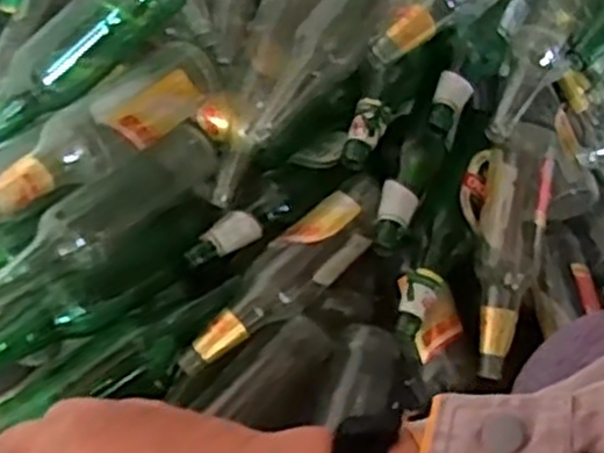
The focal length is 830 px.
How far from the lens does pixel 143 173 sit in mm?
873

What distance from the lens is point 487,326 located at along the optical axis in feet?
2.701

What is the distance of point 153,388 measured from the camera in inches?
35.14

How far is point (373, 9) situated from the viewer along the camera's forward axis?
0.838 metres

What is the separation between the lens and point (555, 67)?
82.4 centimetres

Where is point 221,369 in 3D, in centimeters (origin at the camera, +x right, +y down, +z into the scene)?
(-7.7, 14.8, 89.4)

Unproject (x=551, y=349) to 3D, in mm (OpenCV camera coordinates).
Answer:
(127, 62, 408)

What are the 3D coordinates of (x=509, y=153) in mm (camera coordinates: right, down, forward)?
(221, -76, 851)

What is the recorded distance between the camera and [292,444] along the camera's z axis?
337mm

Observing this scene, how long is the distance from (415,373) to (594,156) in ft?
0.984

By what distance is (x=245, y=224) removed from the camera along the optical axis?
859 mm

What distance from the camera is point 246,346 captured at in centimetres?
89.6

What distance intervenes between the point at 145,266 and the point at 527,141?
0.411 metres

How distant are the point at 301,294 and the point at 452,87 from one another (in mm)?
266

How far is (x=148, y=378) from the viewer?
0.893m

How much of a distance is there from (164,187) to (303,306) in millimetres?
188
